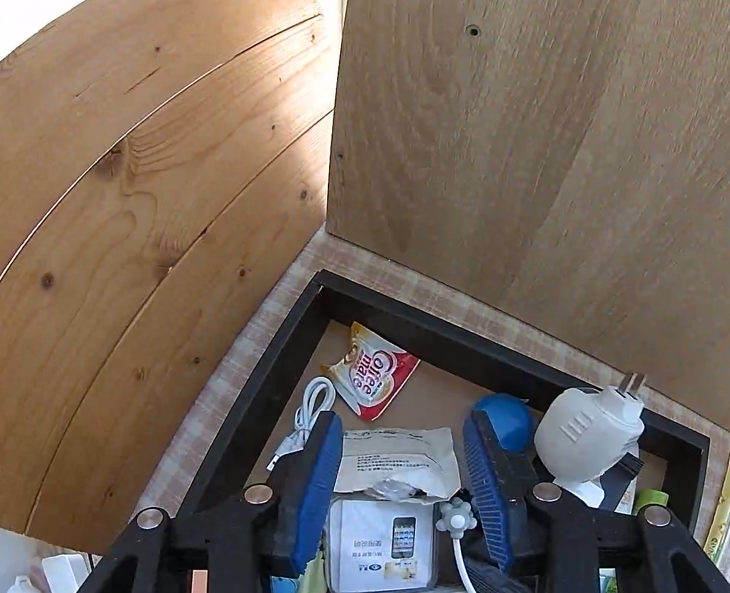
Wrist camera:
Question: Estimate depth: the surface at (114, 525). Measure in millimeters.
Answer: About 207 mm.

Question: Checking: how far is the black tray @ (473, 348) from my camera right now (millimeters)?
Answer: About 245 mm.

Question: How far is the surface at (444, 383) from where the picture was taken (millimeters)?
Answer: About 277 mm.

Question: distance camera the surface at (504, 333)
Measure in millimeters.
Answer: About 300 mm.

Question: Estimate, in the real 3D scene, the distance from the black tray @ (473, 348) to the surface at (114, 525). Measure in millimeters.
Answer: About 312 mm.

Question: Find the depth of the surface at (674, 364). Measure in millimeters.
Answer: About 237 mm.

